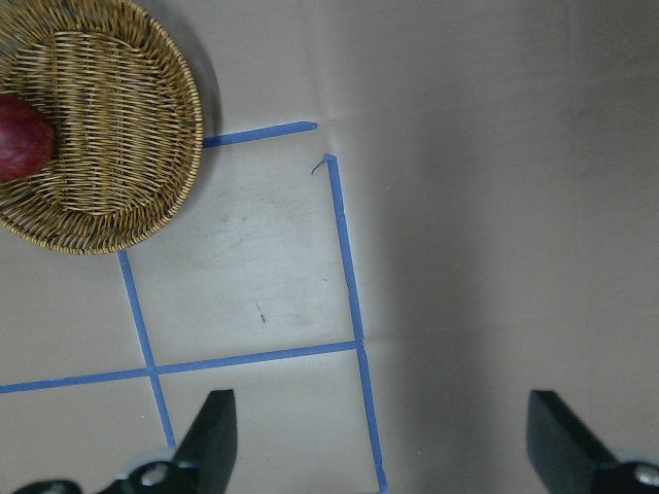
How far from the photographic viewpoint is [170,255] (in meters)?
0.50

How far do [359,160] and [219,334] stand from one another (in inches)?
9.39

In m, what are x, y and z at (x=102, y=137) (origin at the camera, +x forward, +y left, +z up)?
(0.465, 0.226, 0.106)

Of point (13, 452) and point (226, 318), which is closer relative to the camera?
point (226, 318)

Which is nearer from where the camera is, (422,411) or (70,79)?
(70,79)

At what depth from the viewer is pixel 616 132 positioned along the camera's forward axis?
1.509ft

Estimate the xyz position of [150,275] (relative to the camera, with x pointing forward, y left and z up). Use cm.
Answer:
(50.3, 19.3, -3.1)

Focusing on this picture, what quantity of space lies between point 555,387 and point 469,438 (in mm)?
110

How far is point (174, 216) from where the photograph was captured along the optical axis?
48.9 centimetres

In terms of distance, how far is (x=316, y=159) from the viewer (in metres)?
0.47

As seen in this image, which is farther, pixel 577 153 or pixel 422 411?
pixel 422 411

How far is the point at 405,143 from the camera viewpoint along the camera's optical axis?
467 millimetres

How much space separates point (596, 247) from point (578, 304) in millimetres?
61

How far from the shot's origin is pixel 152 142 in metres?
0.46

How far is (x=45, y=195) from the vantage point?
47.7 centimetres

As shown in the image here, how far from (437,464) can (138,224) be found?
415 mm

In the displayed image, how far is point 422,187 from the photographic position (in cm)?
47.5

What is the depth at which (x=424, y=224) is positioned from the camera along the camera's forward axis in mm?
483

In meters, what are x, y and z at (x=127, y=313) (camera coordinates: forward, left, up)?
(0.513, 0.223, -0.073)

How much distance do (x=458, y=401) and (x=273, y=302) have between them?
0.23 m

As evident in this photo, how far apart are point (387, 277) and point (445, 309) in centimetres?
7.0
